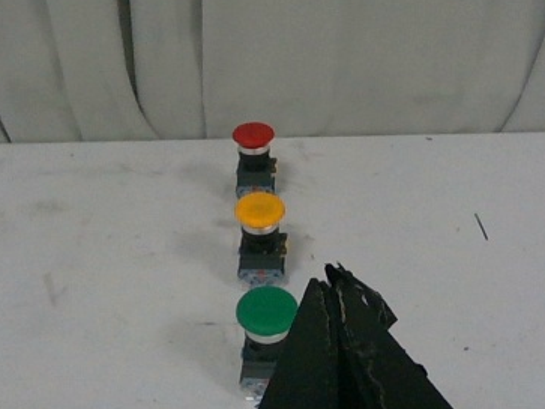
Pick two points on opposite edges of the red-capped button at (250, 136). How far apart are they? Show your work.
Real size ≈ 3.6 cm
Endpoints: (233, 136), (274, 136)
Size in pixels = 274 − 233 = 41 px
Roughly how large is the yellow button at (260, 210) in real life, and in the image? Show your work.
Real size ≈ 3.6 cm
Endpoints: (236, 210), (284, 210)
Size in pixels = 284 − 236 = 48 px
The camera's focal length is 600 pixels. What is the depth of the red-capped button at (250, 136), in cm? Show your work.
Distance from the camera = focal length × real size ÷ size in pixels = 600 × 3.6 ÷ 41 = 52.7 cm
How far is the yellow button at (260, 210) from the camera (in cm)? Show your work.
Distance from the camera = focal length × real size ÷ size in pixels = 600 × 3.6 ÷ 48 = 45.0 cm
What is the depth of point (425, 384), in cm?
7.3
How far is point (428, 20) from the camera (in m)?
0.577
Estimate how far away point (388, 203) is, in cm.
56.9
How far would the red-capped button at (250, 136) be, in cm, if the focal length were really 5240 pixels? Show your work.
Distance from the camera = focal length × real size ÷ size in pixels = 5240 × 3.6 ÷ 41 = 460.1 cm
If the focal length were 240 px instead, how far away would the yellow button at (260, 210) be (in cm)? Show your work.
Distance from the camera = focal length × real size ÷ size in pixels = 240 × 3.6 ÷ 48 = 18.0 cm
